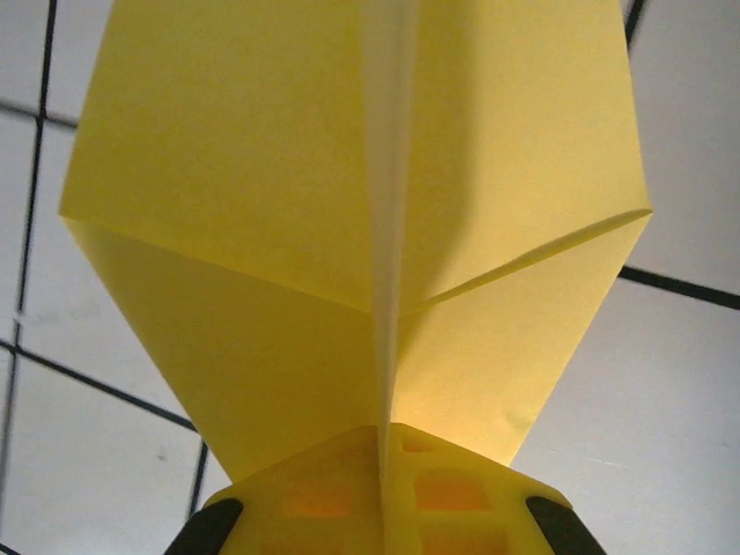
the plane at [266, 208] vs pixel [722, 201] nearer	plane at [266, 208]
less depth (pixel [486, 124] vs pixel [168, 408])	pixel [486, 124]
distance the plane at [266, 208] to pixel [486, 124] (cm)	4.3
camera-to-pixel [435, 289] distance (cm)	8.8
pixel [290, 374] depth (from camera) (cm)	9.5
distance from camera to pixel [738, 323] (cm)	12.4
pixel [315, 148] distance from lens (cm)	8.5
